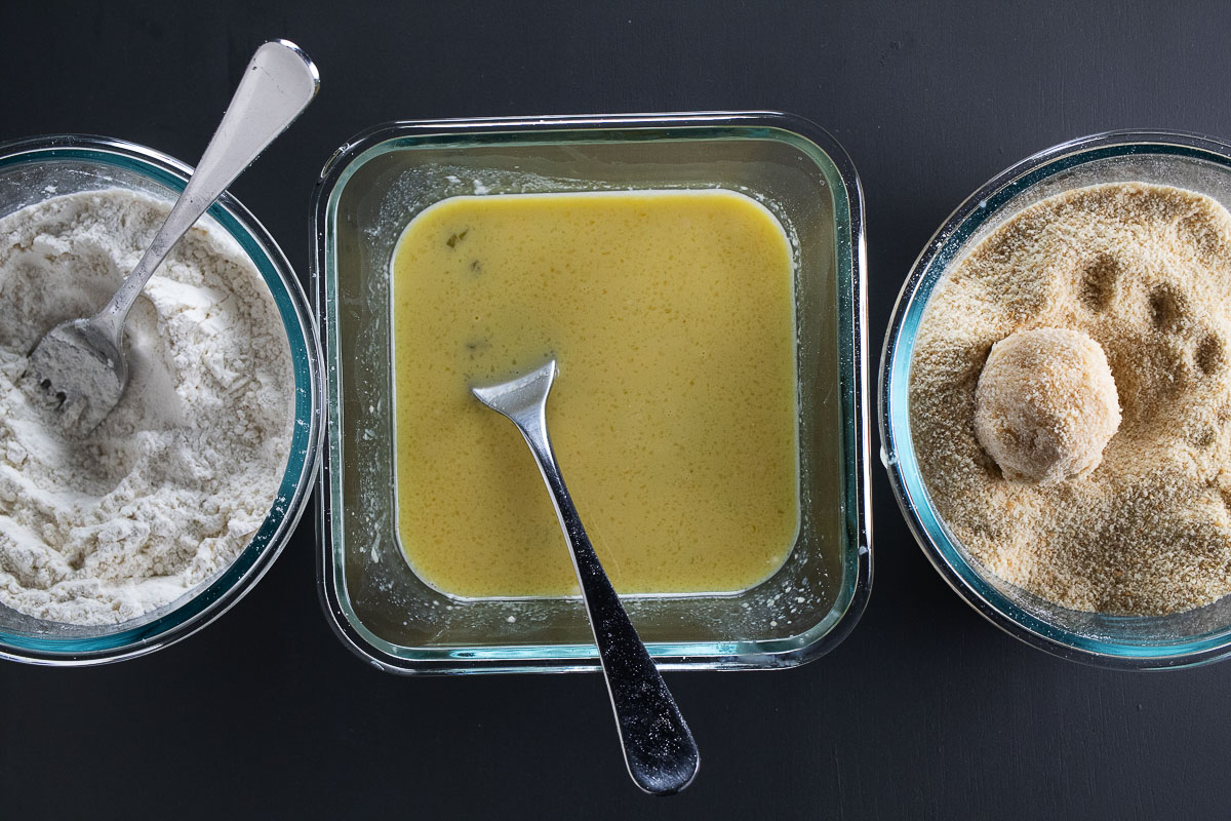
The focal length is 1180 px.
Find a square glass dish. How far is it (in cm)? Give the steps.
Location: (573, 166)
Edge pixels: (322, 531), (860, 240)
Size in pixels = sqrt((860 - 322)^2 + (531 - 240)^2) = 612 px
Real size: about 18.5 cm
Distance = focal length * real size / size in pixels = 1180 * 18.5 / 612 = 35.7 cm
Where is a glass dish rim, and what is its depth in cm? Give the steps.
Location: (848, 387)
Edge pixels: (597, 667), (627, 116)
Size in pixels = sqrt((627 - 597)^2 + (667 - 116)^2) = 552 px
Real size: about 16.3 cm
Distance = focal length * real size / size in pixels = 1180 * 16.3 / 552 = 34.8 cm
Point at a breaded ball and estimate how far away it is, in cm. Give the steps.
Location: (1045, 404)
Edge pixels: (1039, 482), (1053, 327)
Size in pixels = sqrt((1053 - 1039)^2 + (482 - 327)^2) = 156 px
Real size: about 4.2 cm
Distance = focal length * real size / size in pixels = 1180 * 4.2 / 156 = 31.8 cm
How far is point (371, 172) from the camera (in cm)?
35.4
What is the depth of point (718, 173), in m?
0.363
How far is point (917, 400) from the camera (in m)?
0.337
